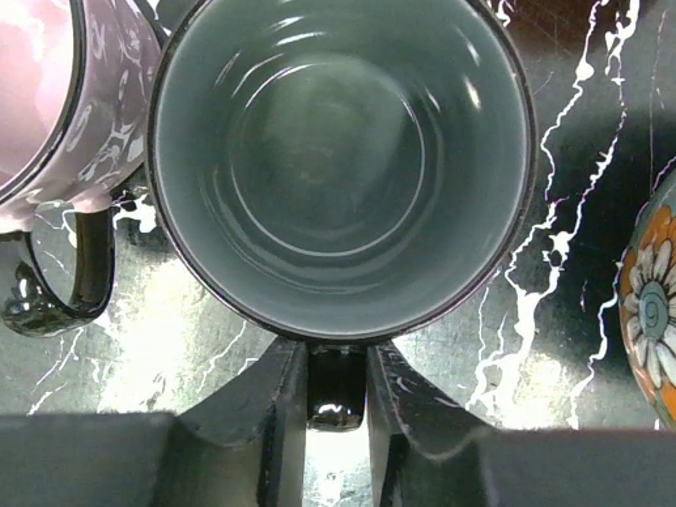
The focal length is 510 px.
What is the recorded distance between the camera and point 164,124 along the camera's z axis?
11.6 cm

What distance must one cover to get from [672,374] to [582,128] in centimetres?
10.4

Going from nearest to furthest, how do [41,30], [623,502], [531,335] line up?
[623,502]
[41,30]
[531,335]

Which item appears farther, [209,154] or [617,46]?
[617,46]

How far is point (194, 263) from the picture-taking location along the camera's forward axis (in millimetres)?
119

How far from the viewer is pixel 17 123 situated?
7.37 inches

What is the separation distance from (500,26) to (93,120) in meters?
0.097

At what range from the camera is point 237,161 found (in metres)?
0.132

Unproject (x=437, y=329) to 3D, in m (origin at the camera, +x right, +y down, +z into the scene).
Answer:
(0.042, 0.033, 0.215)

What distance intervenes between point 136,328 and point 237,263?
10.1 cm

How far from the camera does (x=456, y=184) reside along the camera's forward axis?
0.435 feet

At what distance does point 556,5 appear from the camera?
0.198 m

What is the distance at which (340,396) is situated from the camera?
5.11 inches

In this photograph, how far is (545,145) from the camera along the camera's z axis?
20.6 cm

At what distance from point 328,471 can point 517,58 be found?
0.593ft

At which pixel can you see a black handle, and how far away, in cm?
(21,298), 12.5 cm

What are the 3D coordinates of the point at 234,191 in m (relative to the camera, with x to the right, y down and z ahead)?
(-0.026, -0.016, 0.131)

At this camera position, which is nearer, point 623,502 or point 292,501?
point 623,502
